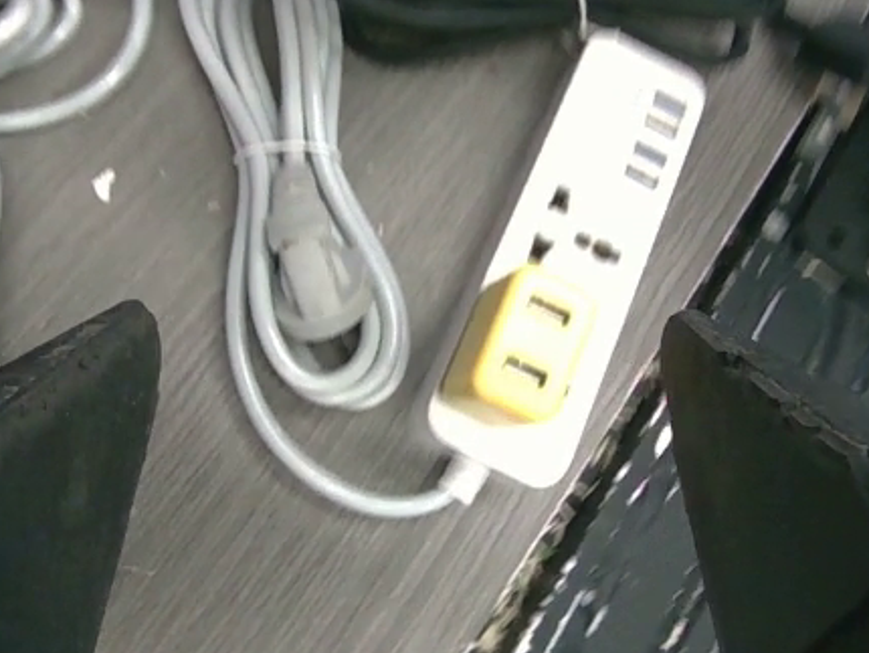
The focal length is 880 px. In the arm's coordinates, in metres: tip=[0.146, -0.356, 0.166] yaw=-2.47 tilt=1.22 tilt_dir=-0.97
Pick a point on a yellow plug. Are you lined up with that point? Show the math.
Yellow plug: at (526, 334)
Spot straight below the gripper: (330, 426)
Gap right in the image ~ 0.045 m
Gap up in the image ~ 0.017 m
Image right, in the arm's axes = (cos(yaw), sin(yaw)) = (cos(-2.47), sin(-2.47)) = (-0.783, -0.622)
Image up, in the arm's axes = (-sin(yaw), cos(yaw)) = (0.622, -0.783)
Move = gap right * image right + gap up * image up = 0.045 * (-0.783, -0.622) + 0.017 * (0.622, -0.783) = (-0.025, -0.041) m
Goal = tip + move = (0.146, -0.356) + (-0.025, -0.041) = (0.121, -0.397) m
Distance to move = sqrt((-0.025)**2 + (-0.041)**2) = 0.048 m
Lined up (within 0.02 m)? 0.048 >= 0.02, so no
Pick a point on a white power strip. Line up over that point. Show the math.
White power strip: at (581, 233)
Spot straight below the gripper: (330, 426)
Gap right in the image ~ 0.080 m
Gap up in the image ~ 0.062 m
Image right, in the arm's axes = (cos(yaw), sin(yaw)) = (cos(-2.47), sin(-2.47)) = (-0.783, -0.622)
Image up, in the arm's axes = (-sin(yaw), cos(yaw)) = (0.622, -0.783)
Move = gap right * image right + gap up * image up = 0.080 * (-0.783, -0.622) + 0.062 * (0.622, -0.783) = (-0.024, -0.098) m
Goal = tip + move = (0.146, -0.356) + (-0.024, -0.098) = (0.122, -0.454) m
Distance to move = sqrt((-0.024)**2 + (-0.098)**2) = 0.101 m
Lined up to begin with (within 0.02 m)? 0.101 >= 0.02, so no
